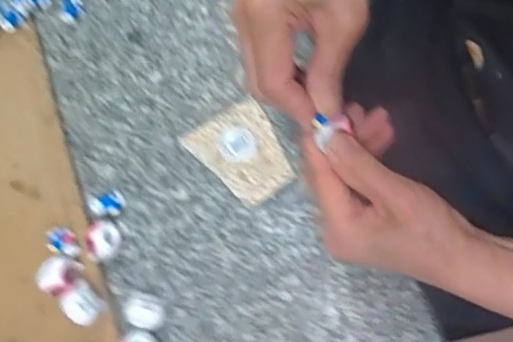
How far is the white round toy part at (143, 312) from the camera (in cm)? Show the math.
Opposite edges: (122, 312), (164, 312)
True size ≈ 2.9 cm
Size in the image = 164 - 122 = 42 px
Focal length ≈ 500 px
Distance = focal length · true size / size in the image = 500 · 2.9 / 42 = 34.5 cm
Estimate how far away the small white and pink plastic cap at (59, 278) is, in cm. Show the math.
Opposite edges: (35, 275), (81, 275)
True size ≈ 3.2 cm
Size in the image = 81 - 35 = 46 px
Distance = focal length · true size / size in the image = 500 · 3.2 / 46 = 34.8 cm
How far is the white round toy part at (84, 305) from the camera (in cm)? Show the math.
Opposite edges: (68, 289), (96, 320)
True size ≈ 2.9 cm
Size in the image = √((96 - 68)² + (320 - 289)²) = 42 px
Distance = focal length · true size / size in the image = 500 · 2.9 / 42 = 34.5 cm
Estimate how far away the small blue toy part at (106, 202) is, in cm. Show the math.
Opposite edges: (87, 204), (125, 204)
True size ≈ 2.8 cm
Size in the image = 125 - 87 = 38 px
Distance = focal length · true size / size in the image = 500 · 2.8 / 38 = 36.8 cm
